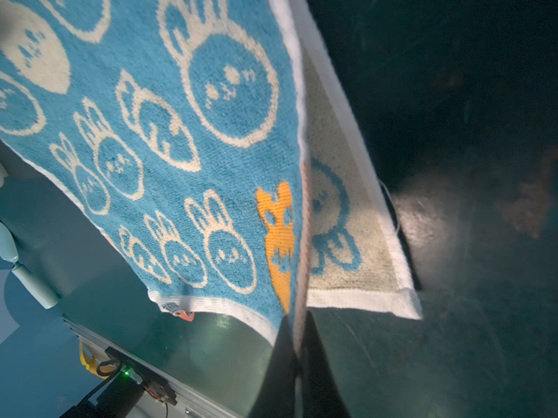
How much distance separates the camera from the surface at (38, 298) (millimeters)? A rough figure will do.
517
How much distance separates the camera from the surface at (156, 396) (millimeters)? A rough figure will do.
494
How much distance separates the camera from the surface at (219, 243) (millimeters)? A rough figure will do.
157
